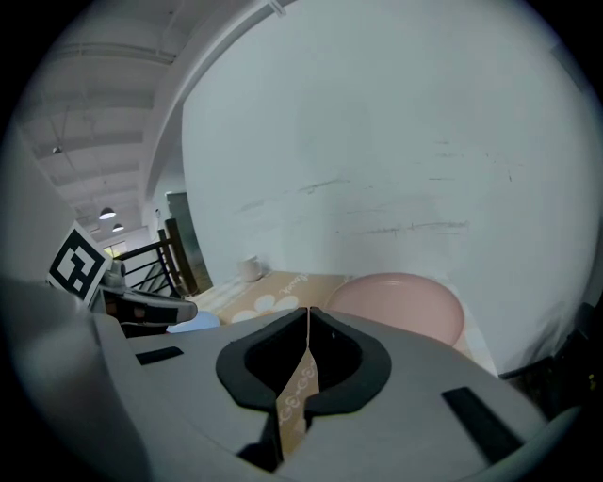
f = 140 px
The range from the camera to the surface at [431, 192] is 275 millimeters.
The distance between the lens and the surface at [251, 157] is 497 millimeters.
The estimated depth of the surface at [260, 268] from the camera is 537 millimeters.
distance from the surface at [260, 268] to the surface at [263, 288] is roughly 104 millimeters
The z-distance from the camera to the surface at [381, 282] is 308 millimeters.
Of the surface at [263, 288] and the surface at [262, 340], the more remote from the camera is the surface at [263, 288].
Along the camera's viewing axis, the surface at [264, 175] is 490 millimeters out.
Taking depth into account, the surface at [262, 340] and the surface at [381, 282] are 318 millimeters apart.
